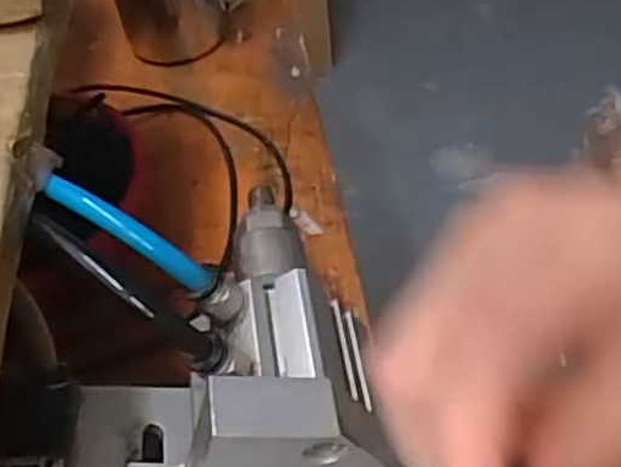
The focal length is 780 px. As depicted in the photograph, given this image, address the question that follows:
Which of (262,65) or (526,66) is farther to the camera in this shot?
(526,66)

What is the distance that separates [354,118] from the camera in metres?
1.52

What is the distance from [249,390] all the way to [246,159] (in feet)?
0.76

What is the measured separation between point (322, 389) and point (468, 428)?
89mm

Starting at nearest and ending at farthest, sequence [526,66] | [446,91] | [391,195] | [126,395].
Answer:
1. [126,395]
2. [391,195]
3. [446,91]
4. [526,66]

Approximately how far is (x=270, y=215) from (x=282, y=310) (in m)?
0.06

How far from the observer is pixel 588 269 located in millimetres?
167

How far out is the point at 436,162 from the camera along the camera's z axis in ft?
4.83

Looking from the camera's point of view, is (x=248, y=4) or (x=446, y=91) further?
(x=446, y=91)

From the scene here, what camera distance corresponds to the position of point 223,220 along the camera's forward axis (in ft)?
1.37

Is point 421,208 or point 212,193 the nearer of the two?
point 212,193

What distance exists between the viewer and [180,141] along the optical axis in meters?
0.45

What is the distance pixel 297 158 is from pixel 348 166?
3.452ft

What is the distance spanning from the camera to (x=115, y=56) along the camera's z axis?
1.683 feet

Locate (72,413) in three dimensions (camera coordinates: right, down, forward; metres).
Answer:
(-0.087, 0.066, 0.283)

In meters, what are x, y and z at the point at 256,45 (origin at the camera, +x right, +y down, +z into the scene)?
(-0.036, -0.124, 0.514)

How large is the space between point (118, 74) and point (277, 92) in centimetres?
11.0

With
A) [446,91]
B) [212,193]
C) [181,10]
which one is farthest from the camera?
[446,91]

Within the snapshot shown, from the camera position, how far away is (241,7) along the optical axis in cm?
52.2

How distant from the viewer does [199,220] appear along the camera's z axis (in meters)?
0.42

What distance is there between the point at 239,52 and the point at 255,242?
0.24m

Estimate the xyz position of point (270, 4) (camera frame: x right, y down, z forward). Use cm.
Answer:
(-2.8, -15.9, 53.7)

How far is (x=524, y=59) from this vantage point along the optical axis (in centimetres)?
178.7
